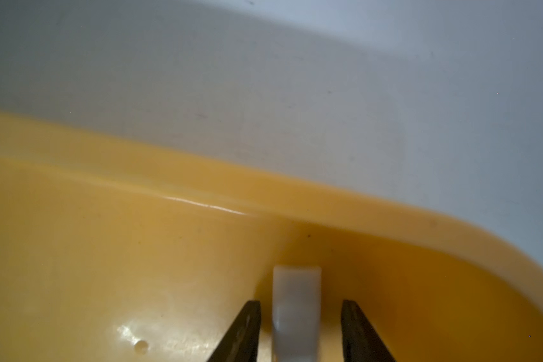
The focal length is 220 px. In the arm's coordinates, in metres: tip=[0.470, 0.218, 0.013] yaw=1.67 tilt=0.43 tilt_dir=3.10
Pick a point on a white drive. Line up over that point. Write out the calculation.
White drive: pixel (295, 331)
Going straight down, the gripper lands at: (296, 313)
Offset right in the image ≈ 0.000 m
Offset up in the image ≈ -0.003 m
Image right, in the arm's axes = (cos(yaw), sin(yaw)) = (cos(1.67), sin(1.67)) = (-0.099, 0.995)
Image up, in the arm's axes = (-sin(yaw), cos(yaw)) = (-0.995, -0.099)
Move = offset right × image right + offset up × image up = 0.000 × (-0.099, 0.995) + (-0.003) × (-0.995, -0.099) = (0.003, 0.000) m
Target = tip + move = (0.470, 0.218) + (0.003, 0.000) = (0.473, 0.218) m
Distance to move = √(0.003² + 0.000²) = 0.003 m
Lined up before moving (within 0.02 m)? 0.003 < 0.02, so yes
